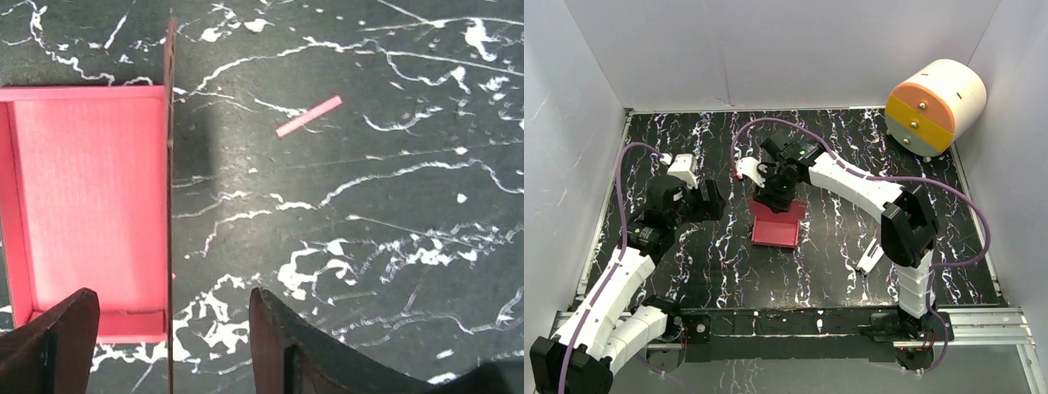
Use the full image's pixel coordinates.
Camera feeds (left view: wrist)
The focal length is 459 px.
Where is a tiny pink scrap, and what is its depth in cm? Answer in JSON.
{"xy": [309, 115], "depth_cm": 23.1}
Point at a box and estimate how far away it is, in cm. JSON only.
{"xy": [85, 197], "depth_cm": 23.8}
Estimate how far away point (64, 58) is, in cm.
21.6
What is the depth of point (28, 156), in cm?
22.9
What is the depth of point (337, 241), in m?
0.257
